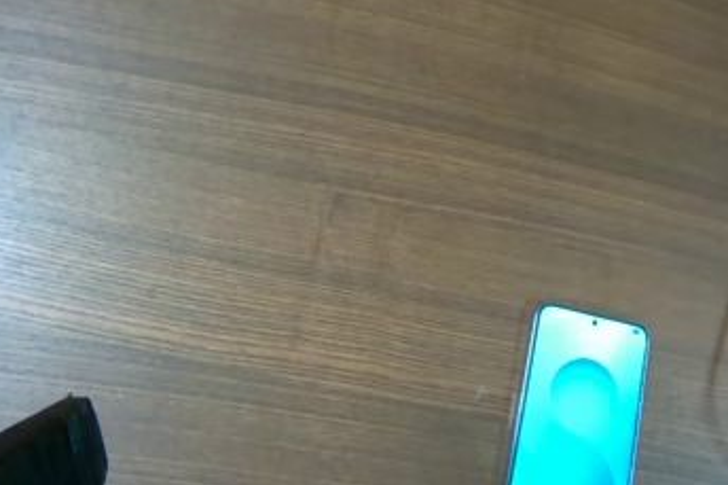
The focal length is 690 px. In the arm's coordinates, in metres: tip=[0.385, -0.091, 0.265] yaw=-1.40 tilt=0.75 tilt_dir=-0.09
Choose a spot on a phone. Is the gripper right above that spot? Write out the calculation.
Phone: at (574, 447)
Where the gripper would land: (312, 391)
Error right in the picture: about 0.144 m
Error up in the picture: about -0.030 m
Picture right, in the arm's axes = (cos(yaw), sin(yaw)) = (cos(-1.40), sin(-1.40)) = (0.170, -0.985)
Picture up, in the arm's axes = (-sin(yaw), cos(yaw)) = (0.985, 0.170)
Move = error right * picture right + error up * picture up = 0.144 * (0.170, -0.985) + (-0.030) * (0.985, 0.170) = (-0.005, -0.147) m
Target = tip + move = (0.385, -0.091) + (-0.005, -0.147) = (0.380, -0.238) m
Distance to move = sqrt((-0.005)^2 + (-0.147)^2) = 0.147 m
Lined up (within 0.02 m)? 0.147 >= 0.02, so no
